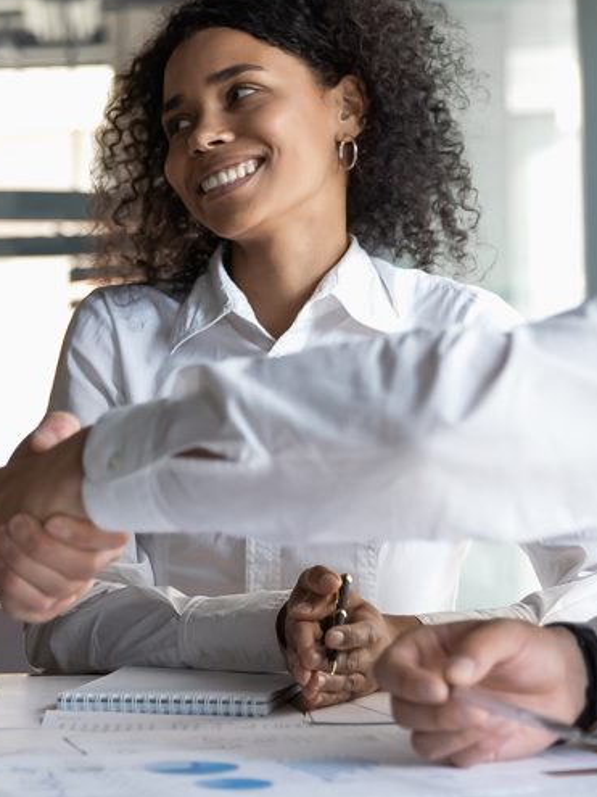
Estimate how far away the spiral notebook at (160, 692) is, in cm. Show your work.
Endpoints: (68, 689), (293, 697)
Actual size ≈ 21.8 cm
Apparent size = √((293 - 68)² + (697 - 689)²) = 225 px
Focal length ≈ 1650 px
Distance = focal length × actual size / apparent size = 1650 × 21.8 / 225 = 159.9 cm
